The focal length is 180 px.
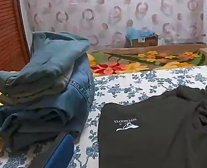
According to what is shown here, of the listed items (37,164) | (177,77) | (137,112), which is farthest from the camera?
(177,77)

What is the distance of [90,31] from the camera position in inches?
83.12

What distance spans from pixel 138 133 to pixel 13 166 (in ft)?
0.777

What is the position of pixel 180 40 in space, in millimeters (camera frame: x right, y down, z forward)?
(923, -537, 2051)

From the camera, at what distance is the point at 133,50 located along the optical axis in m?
1.501

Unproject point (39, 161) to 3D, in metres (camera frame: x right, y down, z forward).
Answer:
(-0.034, 0.038, 0.085)

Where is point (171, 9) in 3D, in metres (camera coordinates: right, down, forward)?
(0.755, -0.879, 1.920)

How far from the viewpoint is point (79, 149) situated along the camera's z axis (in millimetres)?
301

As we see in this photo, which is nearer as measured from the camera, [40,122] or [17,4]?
[40,122]

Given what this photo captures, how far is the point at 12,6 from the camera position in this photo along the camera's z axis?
42.36 inches

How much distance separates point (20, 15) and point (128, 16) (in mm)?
1250

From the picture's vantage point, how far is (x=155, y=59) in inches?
50.24

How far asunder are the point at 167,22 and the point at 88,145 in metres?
2.027

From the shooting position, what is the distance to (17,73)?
0.292 metres

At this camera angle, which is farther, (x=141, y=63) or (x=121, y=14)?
(x=121, y=14)

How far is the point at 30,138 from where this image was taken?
304 mm

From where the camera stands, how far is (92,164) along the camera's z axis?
269mm

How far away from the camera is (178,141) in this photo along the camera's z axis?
26.9 cm

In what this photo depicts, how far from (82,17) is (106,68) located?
107.1cm

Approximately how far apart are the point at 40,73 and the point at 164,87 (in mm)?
298

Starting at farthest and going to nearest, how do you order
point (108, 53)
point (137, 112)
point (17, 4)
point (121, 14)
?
point (121, 14)
point (108, 53)
point (17, 4)
point (137, 112)

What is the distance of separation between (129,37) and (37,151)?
6.076 feet
